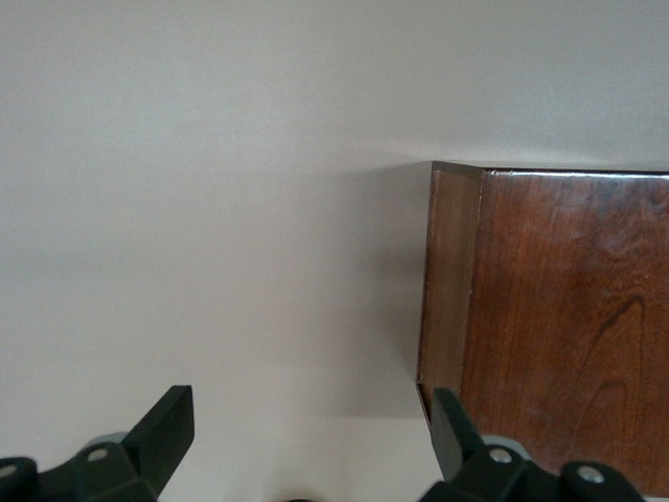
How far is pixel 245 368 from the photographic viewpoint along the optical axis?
25.18 inches

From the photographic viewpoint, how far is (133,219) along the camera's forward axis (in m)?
0.588

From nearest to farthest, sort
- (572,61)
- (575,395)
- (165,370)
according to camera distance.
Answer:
(575,395), (572,61), (165,370)

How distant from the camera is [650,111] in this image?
53.2 centimetres

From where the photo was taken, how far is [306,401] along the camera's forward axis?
65.2cm

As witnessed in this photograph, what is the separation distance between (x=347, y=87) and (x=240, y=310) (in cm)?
35.5

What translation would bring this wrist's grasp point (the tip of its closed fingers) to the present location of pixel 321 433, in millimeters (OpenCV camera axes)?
(-17, 231, 501)

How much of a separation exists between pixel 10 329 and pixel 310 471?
0.535 meters

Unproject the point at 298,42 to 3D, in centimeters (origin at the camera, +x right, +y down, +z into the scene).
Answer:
(-5.2, -28.0, 52.9)

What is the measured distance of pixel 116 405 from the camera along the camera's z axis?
65.9cm

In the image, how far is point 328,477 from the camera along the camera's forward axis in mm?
686

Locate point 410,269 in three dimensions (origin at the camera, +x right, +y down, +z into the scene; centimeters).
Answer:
(10.7, 2.0, 59.8)

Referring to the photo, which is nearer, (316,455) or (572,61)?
(572,61)

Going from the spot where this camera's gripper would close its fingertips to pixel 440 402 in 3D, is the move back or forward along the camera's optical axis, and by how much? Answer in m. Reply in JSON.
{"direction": "back", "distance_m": 0.028}

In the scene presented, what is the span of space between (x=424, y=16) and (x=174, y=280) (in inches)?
19.91

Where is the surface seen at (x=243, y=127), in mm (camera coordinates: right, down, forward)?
(-130, -176, 553)

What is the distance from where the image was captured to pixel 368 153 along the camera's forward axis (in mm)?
553

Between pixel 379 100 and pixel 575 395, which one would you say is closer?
pixel 575 395

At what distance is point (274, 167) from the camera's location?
56.8cm

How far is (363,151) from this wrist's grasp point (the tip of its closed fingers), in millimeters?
441

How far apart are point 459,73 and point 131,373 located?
2.180 ft

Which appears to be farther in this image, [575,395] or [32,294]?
[32,294]

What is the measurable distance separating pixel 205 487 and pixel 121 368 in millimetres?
253

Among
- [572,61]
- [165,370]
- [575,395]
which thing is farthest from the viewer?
[165,370]

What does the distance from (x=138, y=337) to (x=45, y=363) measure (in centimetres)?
16.4

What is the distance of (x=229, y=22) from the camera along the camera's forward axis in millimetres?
523

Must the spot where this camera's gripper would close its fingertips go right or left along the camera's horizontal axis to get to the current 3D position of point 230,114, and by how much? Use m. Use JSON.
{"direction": "left", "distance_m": 0.135}
